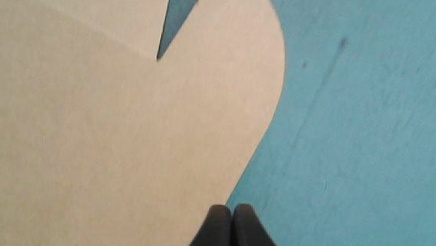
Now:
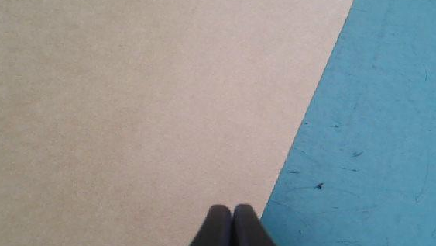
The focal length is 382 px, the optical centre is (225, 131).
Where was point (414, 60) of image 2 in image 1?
[317, 173]
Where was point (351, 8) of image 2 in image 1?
[272, 120]
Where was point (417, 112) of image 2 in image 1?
[312, 217]
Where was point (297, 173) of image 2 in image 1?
out of view
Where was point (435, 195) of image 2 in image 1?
out of view
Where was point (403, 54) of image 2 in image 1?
[309, 166]
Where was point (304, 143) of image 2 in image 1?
hidden
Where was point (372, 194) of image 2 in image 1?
out of view
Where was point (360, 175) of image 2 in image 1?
out of view
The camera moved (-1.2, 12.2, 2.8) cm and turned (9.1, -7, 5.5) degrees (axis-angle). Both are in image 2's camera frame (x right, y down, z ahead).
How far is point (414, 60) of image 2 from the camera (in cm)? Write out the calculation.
In image 1: (317, 173)
Lens distortion: small
Corrected for the turn = (317, 173) rotated by (-9.1, 7, -5.5) degrees = (379, 227)
Shift in y = 227 - 60 = 167 px
Pixels from centre = 227 - 131 = 96 px
Depth = (focal length * move down - pixels from centre * move ahead) / shift = (382 * 12.2 - 96 * 2.8) / 167 = (4660.4 - 268.8) / 167 = 4391.6 / 167 = 26.3 cm
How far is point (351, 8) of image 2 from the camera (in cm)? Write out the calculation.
In image 1: (272, 120)
Lens distortion: small
Corrected for the turn = (272, 120) rotated by (-9.1, 7, -5.5) degrees = (323, 174)
Shift in y = 174 - 8 = 166 px
Pixels from centre = 174 - 131 = 43 px
Depth = (focal length * move down - pixels from centre * move ahead) / shift = (382 * 12.2 - 43 * 2.8) / 166 = (4660.4 - 120.4) / 166 = 4540 / 166 = 27.3 cm
